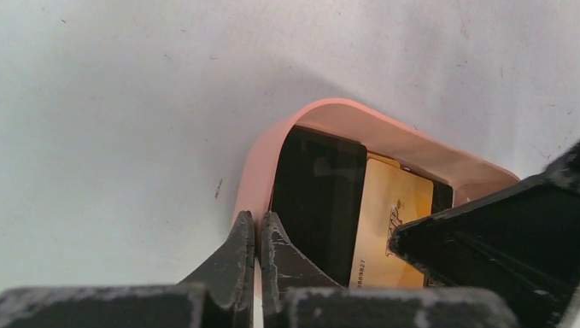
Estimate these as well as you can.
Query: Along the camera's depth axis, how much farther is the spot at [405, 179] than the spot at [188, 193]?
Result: around 54 millimeters
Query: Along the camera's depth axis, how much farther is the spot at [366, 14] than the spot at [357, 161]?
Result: around 40 millimeters
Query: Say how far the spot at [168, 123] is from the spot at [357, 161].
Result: around 104 millimeters
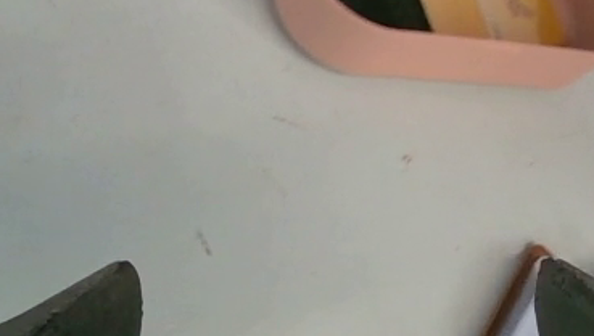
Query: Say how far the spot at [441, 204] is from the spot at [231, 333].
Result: around 116 millimeters
